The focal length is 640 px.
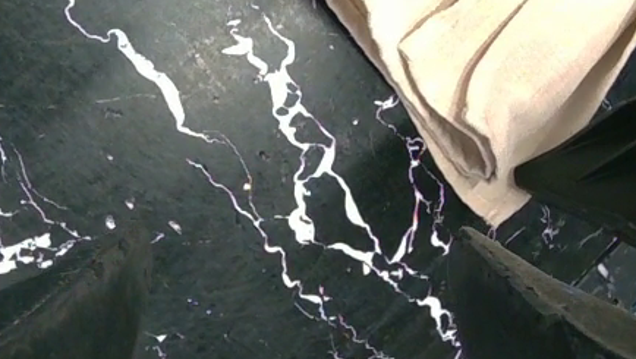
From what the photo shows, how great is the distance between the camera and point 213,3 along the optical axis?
0.259 m

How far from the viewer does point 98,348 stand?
11.3cm

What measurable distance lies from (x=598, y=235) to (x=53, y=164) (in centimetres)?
34.0

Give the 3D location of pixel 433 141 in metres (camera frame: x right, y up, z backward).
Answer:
(0.060, 0.020, -0.333)

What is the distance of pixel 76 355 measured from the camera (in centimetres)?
10.3

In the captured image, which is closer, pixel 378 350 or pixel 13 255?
pixel 13 255

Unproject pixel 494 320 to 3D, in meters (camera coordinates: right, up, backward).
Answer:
(0.032, -0.025, -0.115)

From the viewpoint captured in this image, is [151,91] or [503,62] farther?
[503,62]

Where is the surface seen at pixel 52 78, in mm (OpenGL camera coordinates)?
(-103, 39, -241)

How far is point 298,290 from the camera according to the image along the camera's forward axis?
32.7 cm

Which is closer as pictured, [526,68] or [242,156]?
[242,156]

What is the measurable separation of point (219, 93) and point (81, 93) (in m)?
0.057

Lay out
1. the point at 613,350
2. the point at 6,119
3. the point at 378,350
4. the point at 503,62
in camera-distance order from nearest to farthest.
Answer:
the point at 613,350, the point at 6,119, the point at 503,62, the point at 378,350

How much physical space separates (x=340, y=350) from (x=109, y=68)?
0.199 meters

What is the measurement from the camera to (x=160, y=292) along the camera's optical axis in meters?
0.293

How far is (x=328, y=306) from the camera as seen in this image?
34.0 cm

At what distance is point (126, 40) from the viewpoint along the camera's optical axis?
0.816 feet

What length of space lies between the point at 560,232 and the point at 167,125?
26.2 cm

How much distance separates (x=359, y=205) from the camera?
1.072ft

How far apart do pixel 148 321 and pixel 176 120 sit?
0.316 ft

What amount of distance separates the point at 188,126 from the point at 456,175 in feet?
0.494

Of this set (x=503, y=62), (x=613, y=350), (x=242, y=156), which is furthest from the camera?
(x=503, y=62)

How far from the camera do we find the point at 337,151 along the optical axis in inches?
12.20
